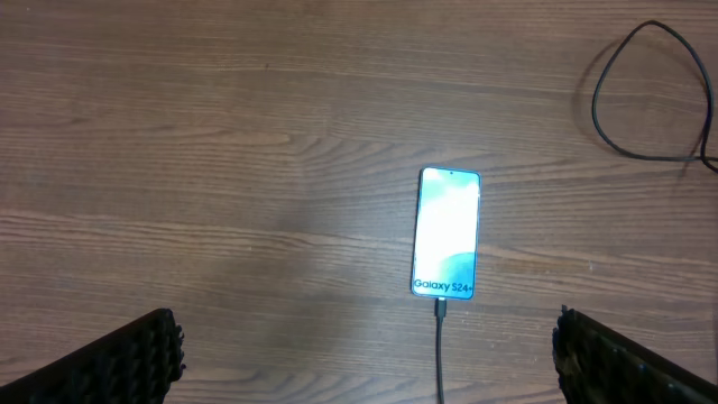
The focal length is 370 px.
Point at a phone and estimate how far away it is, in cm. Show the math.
Location: (450, 186)
Endpoints: (442, 297), (451, 168)
Apparent span = √((451 − 442)² + (297 − 168)²) = 129 px
Actual span ≈ 15.7 cm
Depth = focal length × actual span / apparent span = 370 × 15.7 / 129 = 45.0 cm
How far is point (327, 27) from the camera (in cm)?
48.9
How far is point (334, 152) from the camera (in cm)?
46.1
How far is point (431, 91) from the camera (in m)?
0.481
